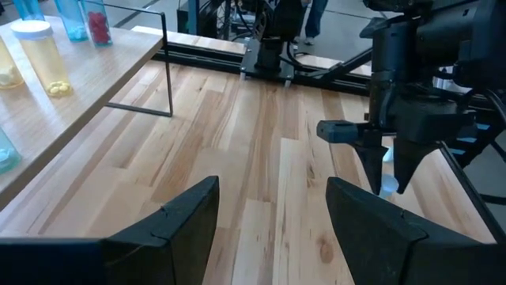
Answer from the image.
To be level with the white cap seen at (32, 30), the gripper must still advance 0.127 m.
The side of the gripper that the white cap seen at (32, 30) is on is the left.
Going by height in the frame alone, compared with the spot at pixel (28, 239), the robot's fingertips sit higher.
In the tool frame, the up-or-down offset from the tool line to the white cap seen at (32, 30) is 0.072 m up.
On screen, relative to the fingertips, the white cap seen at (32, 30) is higher.
